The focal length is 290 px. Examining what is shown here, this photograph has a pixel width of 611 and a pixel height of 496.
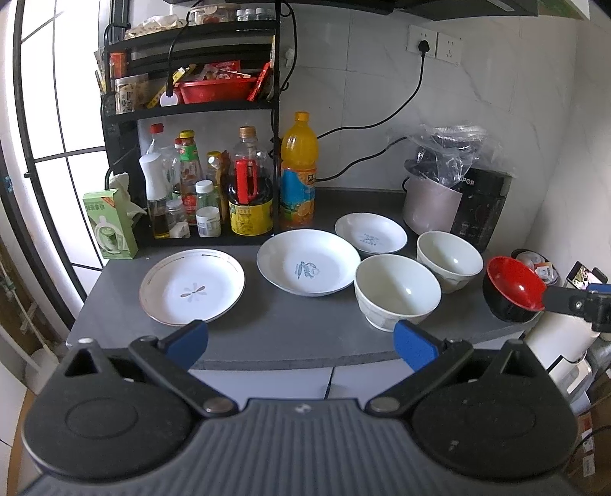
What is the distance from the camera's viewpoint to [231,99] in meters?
0.504

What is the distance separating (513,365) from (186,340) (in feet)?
0.403

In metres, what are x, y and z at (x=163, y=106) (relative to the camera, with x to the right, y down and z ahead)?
(-0.298, -0.298, 0.493)

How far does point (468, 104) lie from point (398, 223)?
1.485ft

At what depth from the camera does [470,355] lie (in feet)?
0.249

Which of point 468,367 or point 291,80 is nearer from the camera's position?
point 468,367

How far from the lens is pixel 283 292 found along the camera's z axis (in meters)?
0.527

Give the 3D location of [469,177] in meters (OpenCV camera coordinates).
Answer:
(0.348, -0.146, 0.511)

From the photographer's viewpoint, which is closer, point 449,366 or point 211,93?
point 449,366

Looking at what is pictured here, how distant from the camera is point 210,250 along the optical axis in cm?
56.7

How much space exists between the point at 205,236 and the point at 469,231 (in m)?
0.614

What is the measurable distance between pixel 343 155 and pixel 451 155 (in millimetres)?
324

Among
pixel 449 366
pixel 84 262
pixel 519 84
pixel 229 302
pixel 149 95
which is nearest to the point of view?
pixel 449 366

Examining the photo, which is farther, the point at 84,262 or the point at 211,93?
the point at 84,262

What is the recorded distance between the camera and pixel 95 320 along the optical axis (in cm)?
41.9

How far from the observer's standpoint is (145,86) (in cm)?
53.5

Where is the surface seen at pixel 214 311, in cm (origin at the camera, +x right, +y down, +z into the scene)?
(-15.7, 11.2, 46.7)

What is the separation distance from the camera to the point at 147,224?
667mm

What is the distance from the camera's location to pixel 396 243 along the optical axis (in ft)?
2.171

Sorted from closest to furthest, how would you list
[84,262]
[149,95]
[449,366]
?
[449,366]
[149,95]
[84,262]

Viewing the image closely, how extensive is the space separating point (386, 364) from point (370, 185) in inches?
21.51

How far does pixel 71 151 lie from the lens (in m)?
0.703

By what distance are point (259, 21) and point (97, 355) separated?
0.603m
